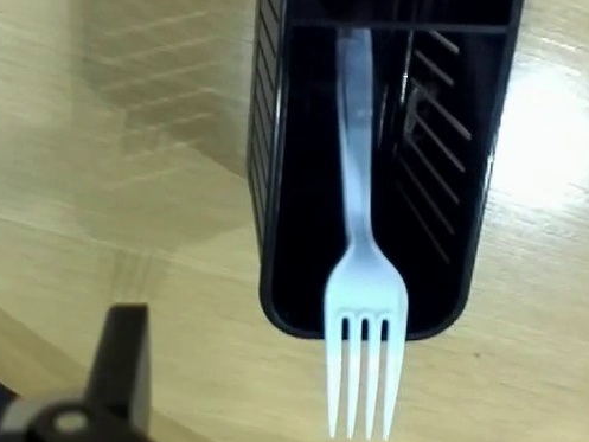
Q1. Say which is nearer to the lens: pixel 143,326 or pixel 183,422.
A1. pixel 143,326

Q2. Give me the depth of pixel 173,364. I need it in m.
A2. 0.376

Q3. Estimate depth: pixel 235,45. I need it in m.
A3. 0.320

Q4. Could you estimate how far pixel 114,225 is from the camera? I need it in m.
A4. 0.343

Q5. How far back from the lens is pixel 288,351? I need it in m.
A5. 0.383

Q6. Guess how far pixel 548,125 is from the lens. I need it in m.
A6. 0.355

